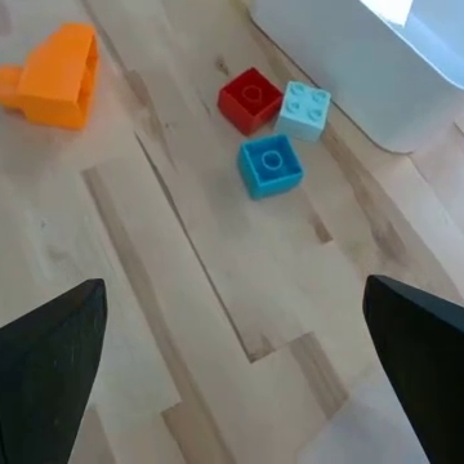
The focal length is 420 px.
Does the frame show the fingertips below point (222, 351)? Nope
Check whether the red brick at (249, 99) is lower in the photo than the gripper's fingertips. Nope
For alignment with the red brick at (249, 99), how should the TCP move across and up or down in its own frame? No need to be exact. Right 0.02 m / up 0.04 m
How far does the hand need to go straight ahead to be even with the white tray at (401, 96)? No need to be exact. 0.18 m
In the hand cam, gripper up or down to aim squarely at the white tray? Up
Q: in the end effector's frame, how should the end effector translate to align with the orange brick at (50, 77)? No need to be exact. Left 0.11 m / up 0.05 m
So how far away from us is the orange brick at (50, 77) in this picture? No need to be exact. 0.26 m
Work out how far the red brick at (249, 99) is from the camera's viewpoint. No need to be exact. 0.29 m
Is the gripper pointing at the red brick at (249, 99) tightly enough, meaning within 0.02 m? Nope
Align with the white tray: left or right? Right
